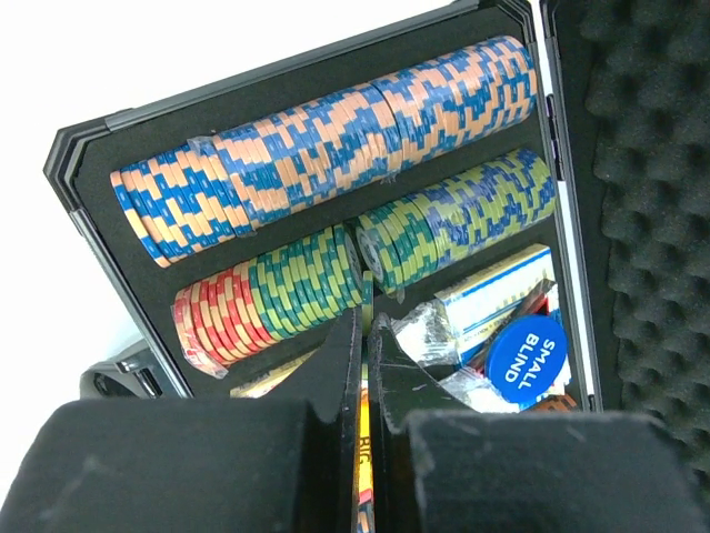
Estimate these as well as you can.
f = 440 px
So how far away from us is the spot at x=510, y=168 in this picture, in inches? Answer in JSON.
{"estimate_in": 7.9}
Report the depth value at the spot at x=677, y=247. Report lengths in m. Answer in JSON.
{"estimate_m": 0.202}
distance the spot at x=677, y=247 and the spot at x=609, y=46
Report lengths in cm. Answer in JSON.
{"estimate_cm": 9.8}
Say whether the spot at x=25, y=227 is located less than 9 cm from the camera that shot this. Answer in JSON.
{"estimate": false}
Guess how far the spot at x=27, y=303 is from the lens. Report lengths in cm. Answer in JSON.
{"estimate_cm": 20.9}
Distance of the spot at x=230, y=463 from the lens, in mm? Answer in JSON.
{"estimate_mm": 31}
